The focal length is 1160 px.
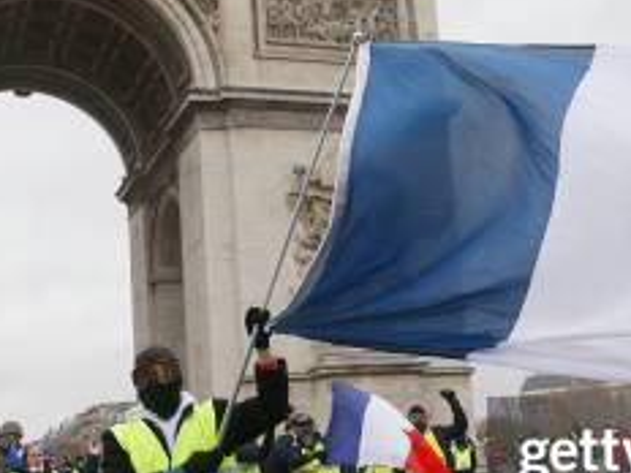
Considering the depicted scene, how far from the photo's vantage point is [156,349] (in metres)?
4.30

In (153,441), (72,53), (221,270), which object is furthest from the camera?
(72,53)

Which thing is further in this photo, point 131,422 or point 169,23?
point 169,23

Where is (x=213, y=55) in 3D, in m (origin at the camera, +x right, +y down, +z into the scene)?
(-2.03, -3.60, 23.44)

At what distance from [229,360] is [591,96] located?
1777 centimetres

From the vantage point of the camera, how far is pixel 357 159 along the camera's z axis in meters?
4.51

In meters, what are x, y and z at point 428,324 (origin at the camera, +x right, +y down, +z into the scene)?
(0.43, 0.34, 4.36)

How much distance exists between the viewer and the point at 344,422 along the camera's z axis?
32.1 feet

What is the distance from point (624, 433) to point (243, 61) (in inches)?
742

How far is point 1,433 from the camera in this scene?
9872mm

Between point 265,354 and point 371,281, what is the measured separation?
607 mm

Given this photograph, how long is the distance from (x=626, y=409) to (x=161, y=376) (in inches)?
101

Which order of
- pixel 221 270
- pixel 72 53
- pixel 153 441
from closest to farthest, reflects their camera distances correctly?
pixel 153 441
pixel 221 270
pixel 72 53

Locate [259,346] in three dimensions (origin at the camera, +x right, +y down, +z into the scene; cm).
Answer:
(-19, 38, 401)

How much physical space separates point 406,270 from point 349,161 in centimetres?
47

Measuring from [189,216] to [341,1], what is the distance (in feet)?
18.2

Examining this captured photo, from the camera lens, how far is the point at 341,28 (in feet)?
80.1

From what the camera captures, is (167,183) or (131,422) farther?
(167,183)

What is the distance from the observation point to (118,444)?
13.3 feet

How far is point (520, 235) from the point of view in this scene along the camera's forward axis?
14.5 ft

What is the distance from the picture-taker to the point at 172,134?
24919 millimetres

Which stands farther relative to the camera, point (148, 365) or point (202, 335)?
point (202, 335)

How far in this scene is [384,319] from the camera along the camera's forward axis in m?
4.42
